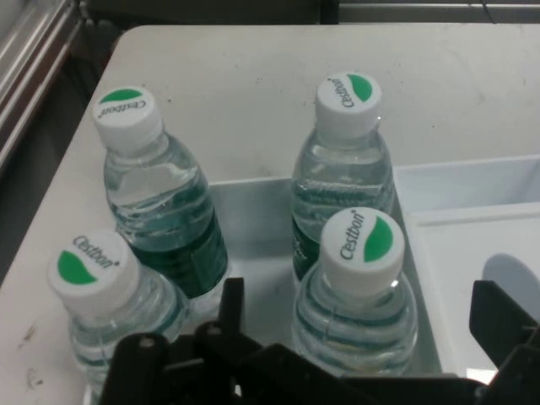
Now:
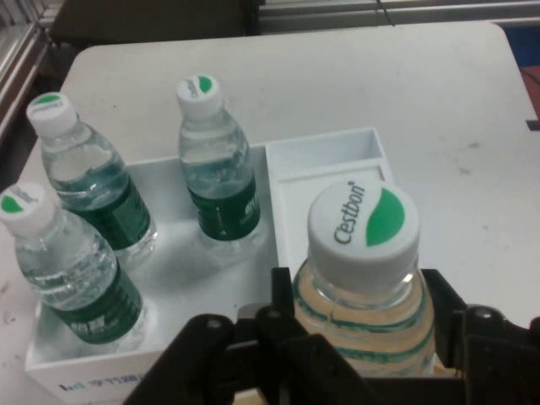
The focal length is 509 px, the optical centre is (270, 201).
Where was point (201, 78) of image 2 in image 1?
[353, 79]
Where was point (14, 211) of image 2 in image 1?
[81, 281]
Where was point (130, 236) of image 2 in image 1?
[205, 283]
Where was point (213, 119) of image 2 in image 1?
[361, 139]
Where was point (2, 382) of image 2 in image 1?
out of view
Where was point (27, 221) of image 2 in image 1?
[100, 298]
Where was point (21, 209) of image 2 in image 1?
[92, 279]
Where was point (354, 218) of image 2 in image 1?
moved
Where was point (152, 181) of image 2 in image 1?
[232, 207]
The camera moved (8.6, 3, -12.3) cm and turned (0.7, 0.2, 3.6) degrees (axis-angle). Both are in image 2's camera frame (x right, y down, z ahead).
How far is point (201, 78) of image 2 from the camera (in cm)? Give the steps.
In image 1: (353, 79)
Lens distortion: small
Without the rotation = (353, 79) rotated by (-0.7, -0.2, -3.6) degrees = (343, 81)
Shift in x = 343 - 201 = 142 px
Pixels from centre = 343 - 270 = 73 px
Depth = (focal length * move right - pixels from centre * move ahead) / shift = (509 * 8.6 - 73 * (-12.3)) / 142 = (4377.4 - (-897.9)) / 142 = 5275.3 / 142 = 37.1 cm
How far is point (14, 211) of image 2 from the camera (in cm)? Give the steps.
In image 1: (81, 281)
Lens distortion: small
Without the rotation = (81, 281) rotated by (-0.7, -0.2, -3.6) degrees = (84, 299)
Shift in y = 299 - 211 = 88 px
Pixels from centre = 299 - 201 = 98 px
Depth = (focal length * move down - pixels from centre * move ahead) / shift = (509 * 3 - 98 * (-12.3)) / 88 = (1527 - (-1205.4)) / 88 = 2732.4 / 88 = 31.1 cm
